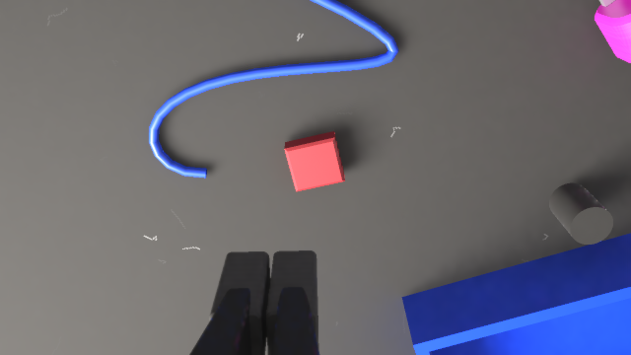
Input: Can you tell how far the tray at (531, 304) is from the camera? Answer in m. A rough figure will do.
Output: Estimated at 0.32 m.
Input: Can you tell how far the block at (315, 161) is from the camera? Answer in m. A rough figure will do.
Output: Estimated at 0.31 m.
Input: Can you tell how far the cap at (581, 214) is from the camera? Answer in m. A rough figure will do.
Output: Estimated at 0.30 m.
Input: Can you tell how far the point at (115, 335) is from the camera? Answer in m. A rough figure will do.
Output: Estimated at 0.37 m.
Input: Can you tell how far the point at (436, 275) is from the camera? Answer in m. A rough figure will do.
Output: Estimated at 0.35 m.
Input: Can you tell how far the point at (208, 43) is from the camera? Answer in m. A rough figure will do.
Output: Estimated at 0.30 m.
